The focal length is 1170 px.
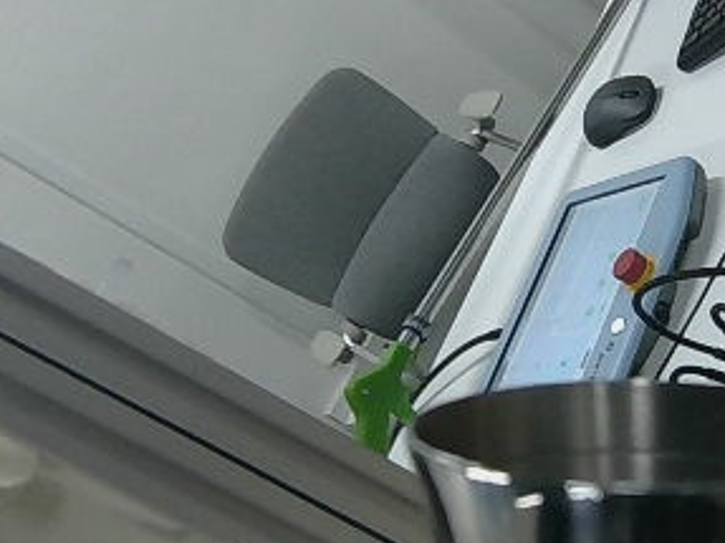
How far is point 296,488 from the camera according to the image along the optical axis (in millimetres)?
497

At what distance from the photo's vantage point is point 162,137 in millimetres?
2562

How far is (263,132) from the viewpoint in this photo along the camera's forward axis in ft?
8.676

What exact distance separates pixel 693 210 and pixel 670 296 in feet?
0.262

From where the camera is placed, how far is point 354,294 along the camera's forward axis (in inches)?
89.37

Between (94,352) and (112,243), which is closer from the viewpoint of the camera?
(94,352)

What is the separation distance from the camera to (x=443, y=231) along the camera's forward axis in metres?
2.264

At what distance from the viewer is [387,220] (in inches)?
90.33

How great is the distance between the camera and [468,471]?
180 millimetres

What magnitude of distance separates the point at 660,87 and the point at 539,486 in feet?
3.565

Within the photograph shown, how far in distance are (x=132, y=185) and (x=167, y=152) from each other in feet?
0.334

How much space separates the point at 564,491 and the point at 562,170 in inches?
45.47

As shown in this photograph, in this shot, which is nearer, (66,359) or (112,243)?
(66,359)

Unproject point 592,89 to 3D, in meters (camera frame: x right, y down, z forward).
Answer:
(0.271, -0.216, 1.365)

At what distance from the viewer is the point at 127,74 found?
100.05 inches

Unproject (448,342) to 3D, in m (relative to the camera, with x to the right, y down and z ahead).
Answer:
(0.096, 0.079, 1.313)

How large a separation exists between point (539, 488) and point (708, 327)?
717 mm

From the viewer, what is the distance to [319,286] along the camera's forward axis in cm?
231.0

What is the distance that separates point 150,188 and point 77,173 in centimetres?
14.7

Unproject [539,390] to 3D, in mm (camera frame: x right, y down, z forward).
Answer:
(35, 24, 233)
